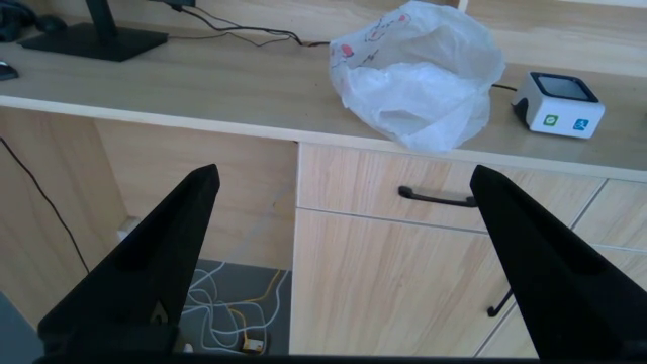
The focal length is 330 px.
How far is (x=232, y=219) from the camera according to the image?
1279 mm

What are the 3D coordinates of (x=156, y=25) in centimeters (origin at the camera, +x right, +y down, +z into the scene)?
(-43.9, -42.2, 86.3)

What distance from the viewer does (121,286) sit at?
0.074 meters

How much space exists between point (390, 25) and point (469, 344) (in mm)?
701

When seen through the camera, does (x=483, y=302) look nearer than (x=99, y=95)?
No

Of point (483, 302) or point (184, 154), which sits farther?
point (184, 154)

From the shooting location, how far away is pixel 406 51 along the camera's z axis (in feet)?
2.054

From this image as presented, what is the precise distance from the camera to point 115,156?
1140 millimetres

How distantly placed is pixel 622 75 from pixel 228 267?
1.417 m

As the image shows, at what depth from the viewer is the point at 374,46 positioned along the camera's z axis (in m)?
0.582

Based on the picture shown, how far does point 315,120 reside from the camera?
51.0 cm

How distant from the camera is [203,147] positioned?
1.078 m

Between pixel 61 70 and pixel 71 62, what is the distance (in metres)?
0.045

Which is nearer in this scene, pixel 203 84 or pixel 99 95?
pixel 99 95

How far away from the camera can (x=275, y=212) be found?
4.029 ft

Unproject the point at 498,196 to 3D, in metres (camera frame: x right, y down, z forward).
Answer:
(0.060, 0.003, 0.115)

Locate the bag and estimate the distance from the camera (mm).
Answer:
(420, 70), 421 mm

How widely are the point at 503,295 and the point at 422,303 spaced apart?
0.515ft
